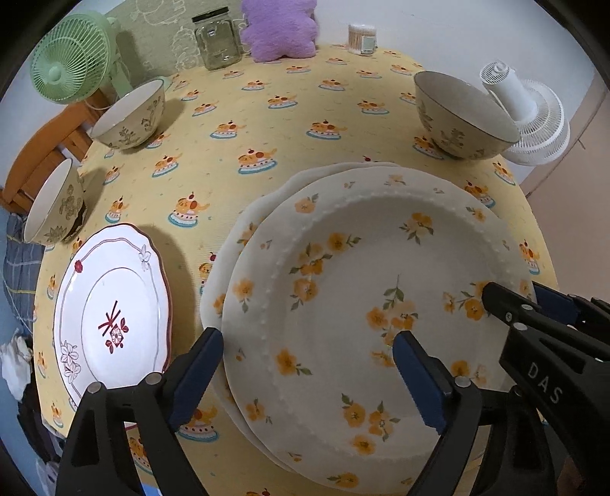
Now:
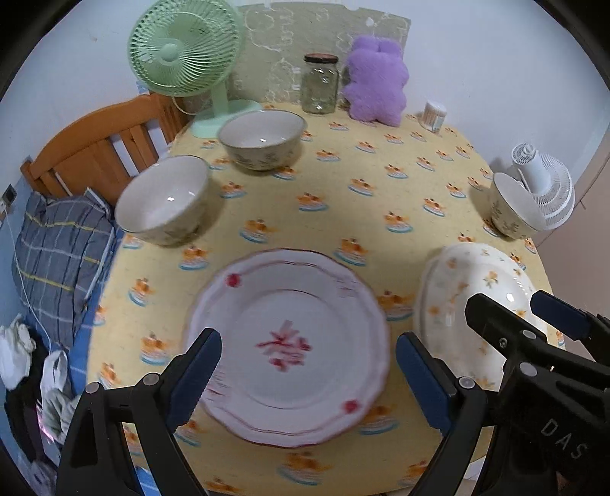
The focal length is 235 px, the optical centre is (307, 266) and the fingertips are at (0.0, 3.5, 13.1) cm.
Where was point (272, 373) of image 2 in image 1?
[106, 354]
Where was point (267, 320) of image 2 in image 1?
[104, 301]
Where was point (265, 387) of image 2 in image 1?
[100, 366]
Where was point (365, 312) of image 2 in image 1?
[153, 286]
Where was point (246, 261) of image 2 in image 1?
[85, 245]
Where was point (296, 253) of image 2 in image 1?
[112, 229]
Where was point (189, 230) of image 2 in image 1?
[67, 226]
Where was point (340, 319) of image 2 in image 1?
[150, 297]
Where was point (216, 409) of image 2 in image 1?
[68, 384]
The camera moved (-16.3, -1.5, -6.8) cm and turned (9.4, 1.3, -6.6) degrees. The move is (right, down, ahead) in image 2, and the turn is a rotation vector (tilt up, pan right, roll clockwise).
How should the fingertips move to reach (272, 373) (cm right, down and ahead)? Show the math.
In image 1: (106, 354)
Lens distortion: too large to triangulate
Estimated depth ≈ 19.2 cm
Right of the camera ≈ -3.1 cm
Down from the camera ≈ 9.5 cm
From the fingertips = (right, down, depth) - fingertips = (-3.1, 9.5, 19.2) - (0.0, 3.5, 13.1) = (-3.1, 6.0, 6.1) cm
Between the fingers? no
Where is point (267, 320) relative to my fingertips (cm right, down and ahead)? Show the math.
In image 1: (104, 301)
Lens distortion: too large to triangulate
Estimated depth ≈ 21.6 cm
Right of the camera ≈ -3.8 cm
Down from the camera ≈ 5.2 cm
From the fingertips = (right, down, depth) - fingertips = (-3.8, 5.2, 21.6) - (0.0, 3.5, 13.1) = (-3.8, 1.7, 8.5) cm
Between the fingers? no
